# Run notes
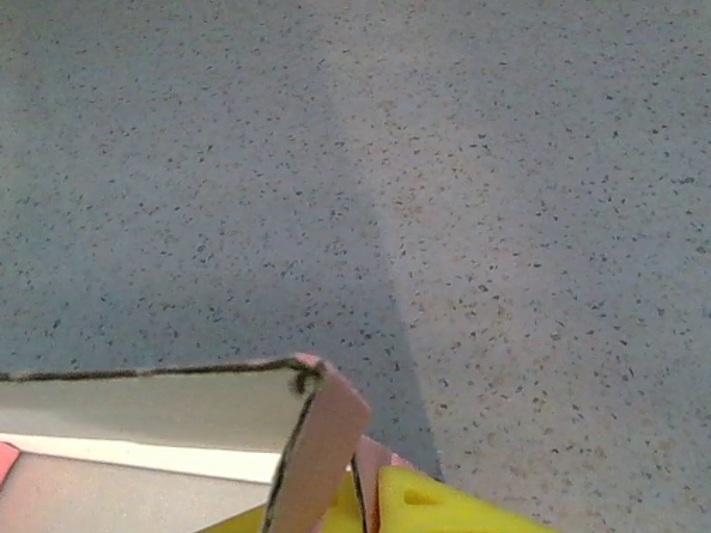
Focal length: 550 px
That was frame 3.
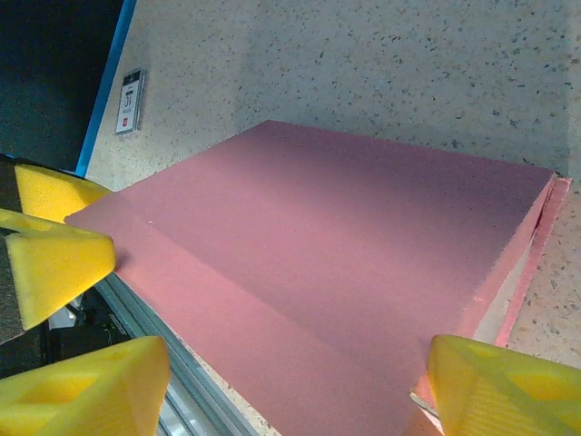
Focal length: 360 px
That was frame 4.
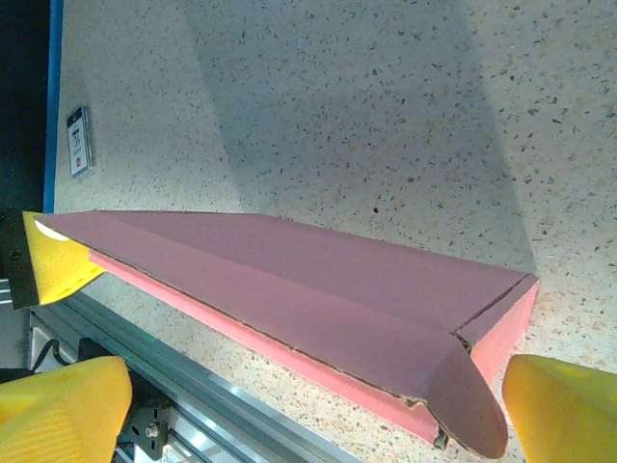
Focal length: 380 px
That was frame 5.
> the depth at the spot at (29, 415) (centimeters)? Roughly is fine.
6 cm
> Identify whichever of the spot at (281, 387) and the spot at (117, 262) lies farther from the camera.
the spot at (281, 387)
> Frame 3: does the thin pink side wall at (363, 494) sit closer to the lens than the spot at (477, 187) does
yep
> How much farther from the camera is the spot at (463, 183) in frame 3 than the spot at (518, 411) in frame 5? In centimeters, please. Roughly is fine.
21 cm
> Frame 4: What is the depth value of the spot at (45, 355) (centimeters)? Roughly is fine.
36 cm
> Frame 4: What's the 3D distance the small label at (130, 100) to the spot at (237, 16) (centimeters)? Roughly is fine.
20 cm
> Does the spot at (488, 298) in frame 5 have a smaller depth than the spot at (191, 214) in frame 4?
yep
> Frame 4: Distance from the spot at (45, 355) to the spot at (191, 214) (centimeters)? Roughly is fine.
31 cm
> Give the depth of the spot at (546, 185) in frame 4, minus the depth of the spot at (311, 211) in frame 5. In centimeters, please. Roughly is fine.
-12 cm
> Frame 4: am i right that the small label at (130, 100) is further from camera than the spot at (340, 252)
yep
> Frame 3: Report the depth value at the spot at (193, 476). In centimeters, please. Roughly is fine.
23 cm
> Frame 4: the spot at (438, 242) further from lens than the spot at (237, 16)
nope
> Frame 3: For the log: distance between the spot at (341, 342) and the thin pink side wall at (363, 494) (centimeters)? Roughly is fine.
18 cm
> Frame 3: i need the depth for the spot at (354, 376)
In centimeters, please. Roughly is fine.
24 cm
